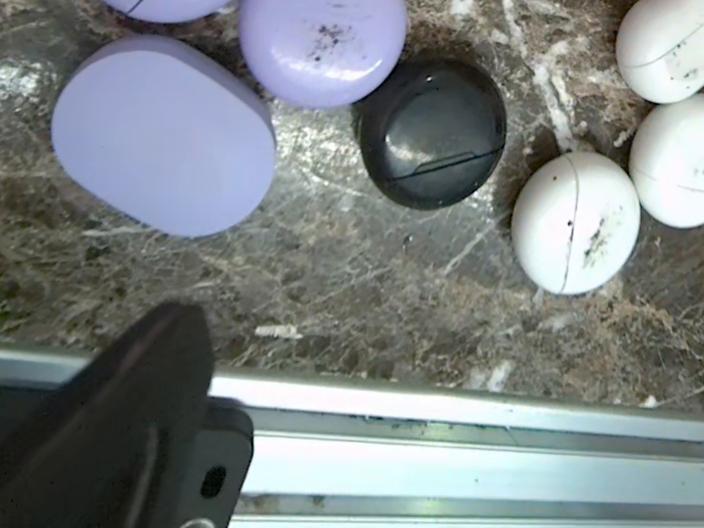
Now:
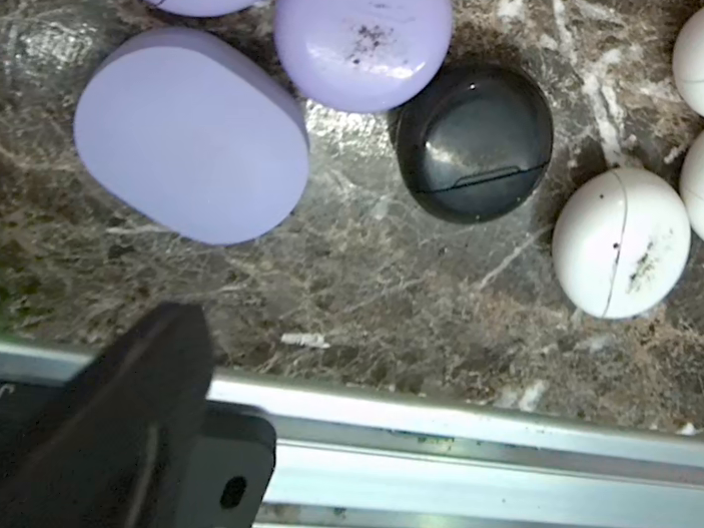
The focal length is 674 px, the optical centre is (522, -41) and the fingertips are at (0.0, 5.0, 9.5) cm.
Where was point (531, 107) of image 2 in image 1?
[485, 97]
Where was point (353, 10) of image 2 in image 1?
[312, 11]
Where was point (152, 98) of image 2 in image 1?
[125, 103]
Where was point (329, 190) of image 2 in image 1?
[297, 185]
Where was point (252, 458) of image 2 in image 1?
[231, 448]
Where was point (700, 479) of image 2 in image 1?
[665, 450]
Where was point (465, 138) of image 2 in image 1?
[423, 128]
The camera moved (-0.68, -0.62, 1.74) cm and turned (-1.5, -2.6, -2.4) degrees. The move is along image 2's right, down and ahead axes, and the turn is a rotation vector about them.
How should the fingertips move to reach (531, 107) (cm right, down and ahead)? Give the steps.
In image 1: (485, 97)
Lens distortion: small
Corrected for the turn = (485, 97) rotated by (1.5, 2.6, 2.4) degrees = (510, 77)
Disparity in y = 77 - 107 = -30 px
Pixels from centre = 77 - (-41) = 118 px
Depth = (focal length × move down - pixels from centre × move ahead) / disparity = (674 × (-0.62) - 118 × 1.74) / (-30) = (-417.88 - 205.32) / (-30) = -623.2 / (-30) = 20.8 cm
Right of the camera ≈ 0.3 cm
Down from the camera ≈ 4.3 cm
From the fingertips = (right, down, depth) - fingertips = (0.3, 4.3, 20.8) - (0.0, 5.0, 9.5) = (0.3, -0.7, 11.3) cm
Between the fingers? no
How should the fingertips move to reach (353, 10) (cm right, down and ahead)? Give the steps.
In image 1: (312, 11)
Lens distortion: small
Corrected for the turn = (312, 11) rotated by (1.5, 2.6, 2.4) degrees = (344, -15)
Disparity in y = -15 - 10 = -25 px
Pixels from centre = -15 - (-41) = 26 px
Depth = (focal length × move down - pixels from centre × move ahead) / disparity = (674 × (-0.62) - 26 × 1.74) / (-25) = (-417.88 - 45.24) / (-25) = -463.12 / (-25) = 18.5 cm
Right of the camera = (x - centre x) × depth / focal length = (353 - 522) × 18.5 / 674 = -4.6 cm
Down from the camera = (y - centre y) × depth / focal length = (10 - (-41)) × 18.5 / 674 = 1.4 cm
From the fingertips = (right, down, depth) - fingertips = (-4.6, 1.4, 18.5) - (0.0, 5.0, 9.5) = (-4.6, -3.6, 9.0) cm
Between the fingers? no
